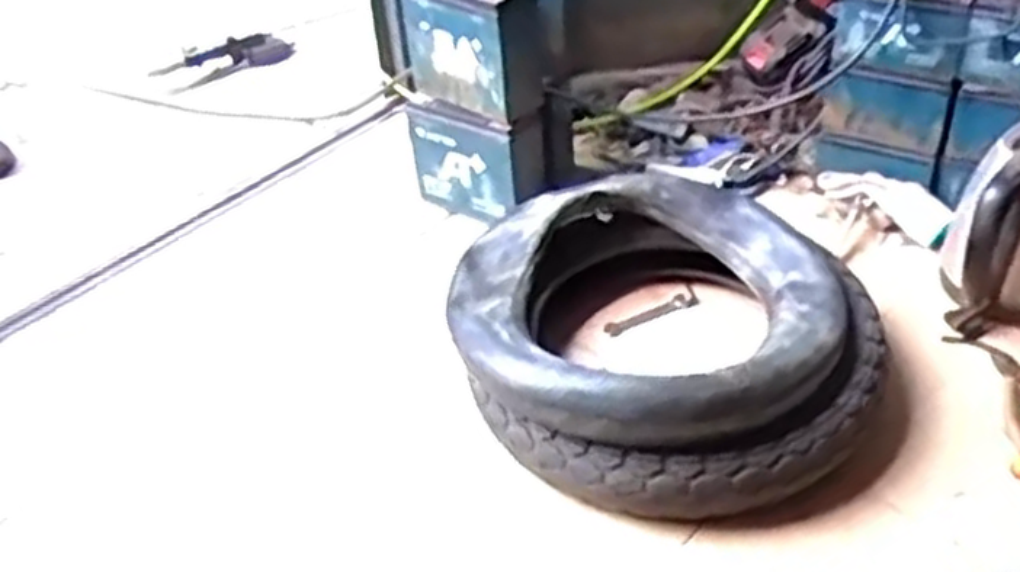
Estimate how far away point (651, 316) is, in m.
1.226
